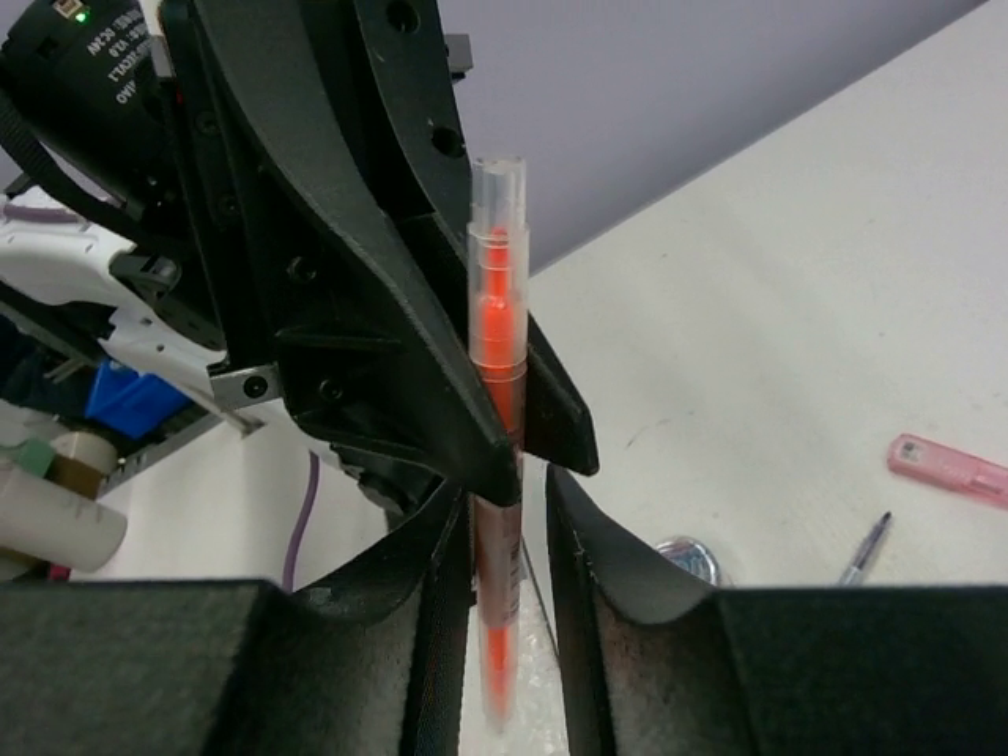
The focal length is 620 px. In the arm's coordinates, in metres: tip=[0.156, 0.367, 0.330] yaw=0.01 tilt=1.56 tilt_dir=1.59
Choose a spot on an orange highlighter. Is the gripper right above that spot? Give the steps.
Orange highlighter: pixel (498, 232)
Going straight down, the gripper lands at: (510, 462)
Error right in the image ≈ 0.026 m
Error up in the image ≈ 0.011 m
Image right, in the arm's axes = (cos(yaw), sin(yaw)) = (cos(0.01), sin(0.01)) = (1.000, 0.010)
Image up, in the arm's axes = (-sin(yaw), cos(yaw)) = (-0.010, 1.000)
Move = error right × image right + error up × image up = 0.026 × (1.000, 0.010) + 0.011 × (-0.010, 1.000) = (0.026, 0.011) m
Target = tip + move = (0.156, 0.367) + (0.026, 0.011) = (0.182, 0.378) m
Length of the move = √(0.026² + 0.011²) = 0.028 m
Lined up (within 0.02 m)? 0.028 ≥ 0.02, so no
